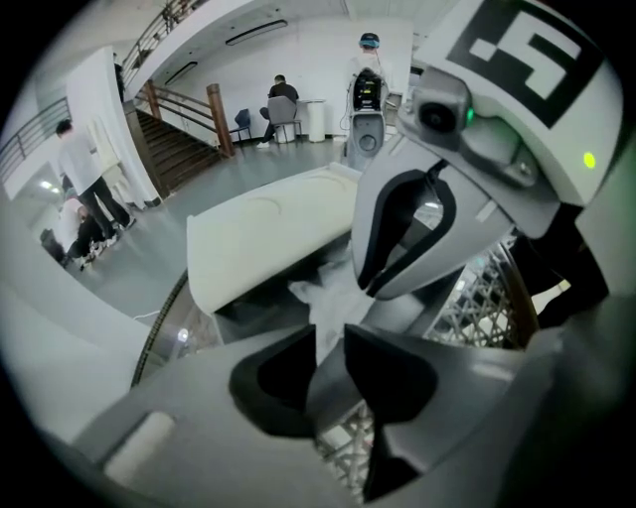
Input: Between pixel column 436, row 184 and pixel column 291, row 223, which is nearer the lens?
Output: Pixel column 436, row 184.
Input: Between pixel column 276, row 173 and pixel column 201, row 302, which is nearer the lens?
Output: Pixel column 201, row 302.
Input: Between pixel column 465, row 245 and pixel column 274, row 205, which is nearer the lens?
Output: Pixel column 465, row 245.
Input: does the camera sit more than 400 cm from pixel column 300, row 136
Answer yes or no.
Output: No.
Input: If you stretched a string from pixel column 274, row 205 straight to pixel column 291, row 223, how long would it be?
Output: About 4.1 cm.
